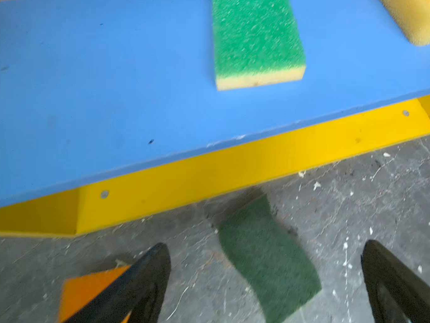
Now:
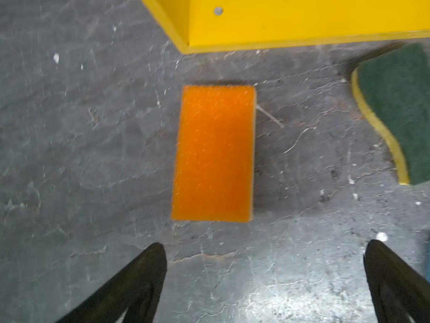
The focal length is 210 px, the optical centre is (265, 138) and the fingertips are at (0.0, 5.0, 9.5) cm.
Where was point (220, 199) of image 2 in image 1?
out of view
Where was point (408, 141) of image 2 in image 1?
[260, 289]
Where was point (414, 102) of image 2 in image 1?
[262, 251]
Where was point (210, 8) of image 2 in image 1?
[97, 193]
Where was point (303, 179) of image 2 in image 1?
out of view
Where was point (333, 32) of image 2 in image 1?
[202, 193]
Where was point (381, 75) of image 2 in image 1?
[236, 230]
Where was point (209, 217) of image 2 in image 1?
out of view
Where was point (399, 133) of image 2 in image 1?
[253, 283]
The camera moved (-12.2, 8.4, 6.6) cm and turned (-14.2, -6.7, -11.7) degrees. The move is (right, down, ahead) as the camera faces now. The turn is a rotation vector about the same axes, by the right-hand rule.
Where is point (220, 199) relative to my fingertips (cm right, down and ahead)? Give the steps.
Match in image 1: out of view, so can't triangulate
Depth ≈ 18.2 cm
Right of the camera ≈ -3.9 cm
Down from the camera ≈ 4.9 cm
Offset = (right, down, depth) − fingertips = (-3.9, 4.9, 18.2) − (0.0, 5.0, 9.5) = (-3.9, -0.1, 8.7) cm
Would closing now pinch that exact spot? no
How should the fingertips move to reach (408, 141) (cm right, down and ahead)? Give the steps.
Match in image 1: (260, 289)
Lens distortion: small
Corrected for the turn = (260, 289) rotated by (14.2, 6.7, 11.7) degrees = (262, 220)
Disparity in x = 262 − 408 = -146 px
Pixels from centre = 262 − 265 = -3 px
Depth = (focal length × move right − pixels from centre × move ahead) / disparity = (210 × (-12.2) − (-3) × 6.6) / (-146) = (-2562 − (-19.8)) / (-146) = -2542.2 / (-146) = 17.4 cm
Right of the camera = (x − centre x) × depth / focal length = (408 − 265) × 17.4 / 210 = 11.8 cm
Down from the camera = (y − centre y) × depth / focal length = (141 − 138) × 17.4 / 210 = 0.2 cm
Offset = (right, down, depth) − fingertips = (11.8, 0.2, 17.4) − (0.0, 5.0, 9.5) = (11.8, -4.8, 7.9) cm
Would closing now pinch that exact spot? no
